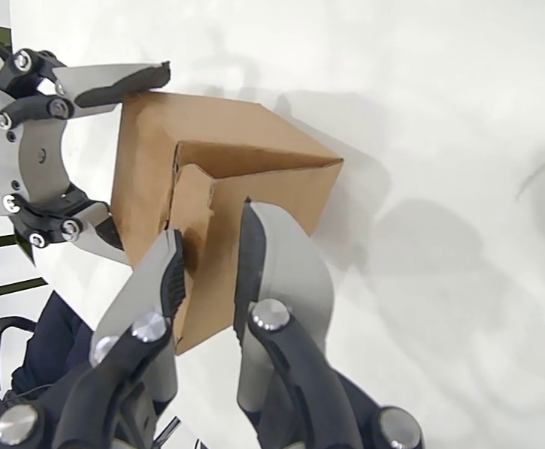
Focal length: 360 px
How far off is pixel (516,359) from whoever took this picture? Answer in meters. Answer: About 0.165 m
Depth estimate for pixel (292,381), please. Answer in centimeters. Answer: About 7.6 cm
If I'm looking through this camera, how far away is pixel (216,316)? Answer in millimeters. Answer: About 157 mm
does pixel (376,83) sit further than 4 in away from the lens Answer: Yes
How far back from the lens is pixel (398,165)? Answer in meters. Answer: About 0.184 m
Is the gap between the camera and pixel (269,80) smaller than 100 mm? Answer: No
